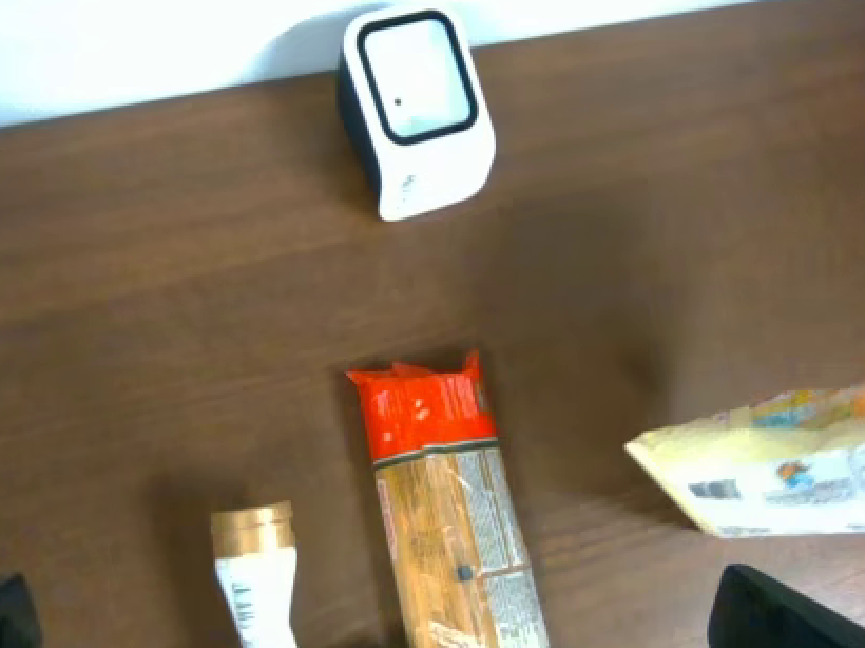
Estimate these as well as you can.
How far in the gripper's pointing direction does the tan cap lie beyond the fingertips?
23.7 centimeters.
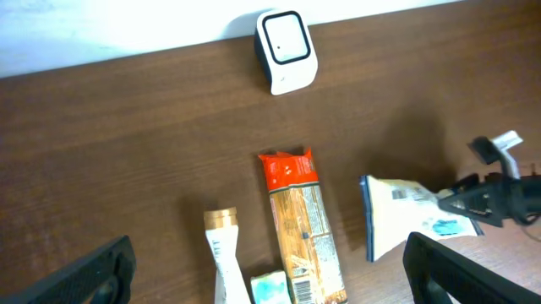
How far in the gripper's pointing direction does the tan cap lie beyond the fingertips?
23.7 centimeters.
